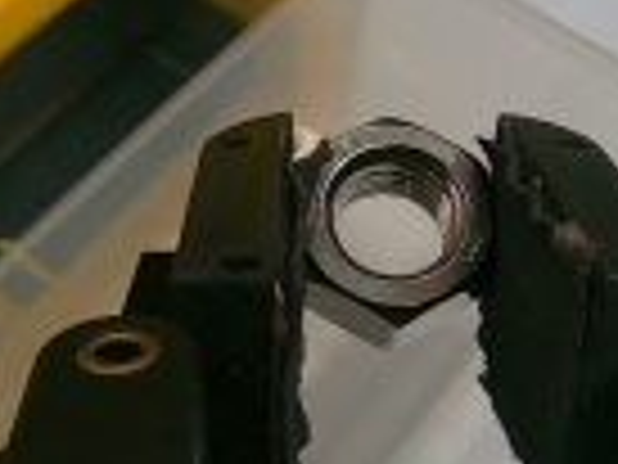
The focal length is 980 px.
In camera coordinates, the surface at (227,2) has a depth of 244 millimeters.
In camera coordinates, the surface at (489,254) has a depth of 91 millimeters.
In camera coordinates, the surface at (593,74) has a depth of 179 millimeters.
In camera coordinates, the surface at (471,241) has a depth of 90 millimeters.
In camera coordinates, the surface at (516,20) has a depth of 183 millimeters.
In camera coordinates, the surface at (322,173) has a depth of 93 millimeters.
Relative to the camera, the surface at (426,200) sits at a depth of 93 millimeters.
